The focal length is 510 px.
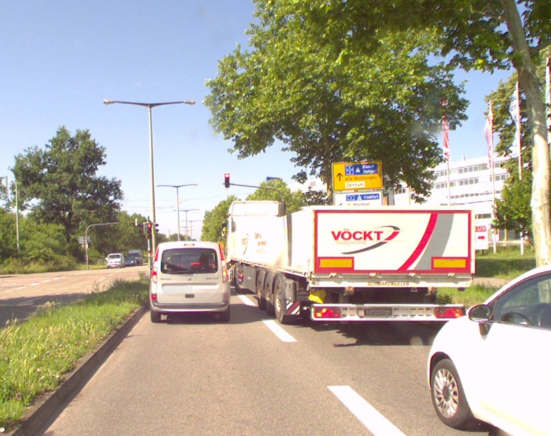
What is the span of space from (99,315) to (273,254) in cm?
400

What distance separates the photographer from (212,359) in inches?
277

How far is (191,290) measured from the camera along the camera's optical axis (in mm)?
10547

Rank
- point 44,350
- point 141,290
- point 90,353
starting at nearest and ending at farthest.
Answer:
point 44,350
point 90,353
point 141,290

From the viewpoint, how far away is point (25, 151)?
2929 inches

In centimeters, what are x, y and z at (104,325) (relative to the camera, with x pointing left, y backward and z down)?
(300, -829, 183)

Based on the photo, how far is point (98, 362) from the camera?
6611 mm

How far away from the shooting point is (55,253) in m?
59.1

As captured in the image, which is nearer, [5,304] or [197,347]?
[197,347]

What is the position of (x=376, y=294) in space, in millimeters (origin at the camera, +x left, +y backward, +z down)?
(-2023, -11497, 1639)

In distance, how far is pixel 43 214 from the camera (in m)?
74.0

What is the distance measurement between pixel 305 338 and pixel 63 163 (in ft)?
231

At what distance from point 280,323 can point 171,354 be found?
3.84 m

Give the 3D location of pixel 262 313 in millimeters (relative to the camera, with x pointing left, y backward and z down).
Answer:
(425, -12535, 2324)

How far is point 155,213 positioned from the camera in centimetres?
2873

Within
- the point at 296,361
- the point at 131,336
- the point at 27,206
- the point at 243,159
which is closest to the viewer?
the point at 296,361

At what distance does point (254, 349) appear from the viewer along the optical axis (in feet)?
26.0

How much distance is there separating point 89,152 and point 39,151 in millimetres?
7301

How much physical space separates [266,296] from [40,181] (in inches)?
2745

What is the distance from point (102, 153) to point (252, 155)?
56.5 m

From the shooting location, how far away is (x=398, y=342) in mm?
8837

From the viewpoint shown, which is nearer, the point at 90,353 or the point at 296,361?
the point at 90,353

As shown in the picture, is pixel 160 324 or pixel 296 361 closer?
pixel 296 361
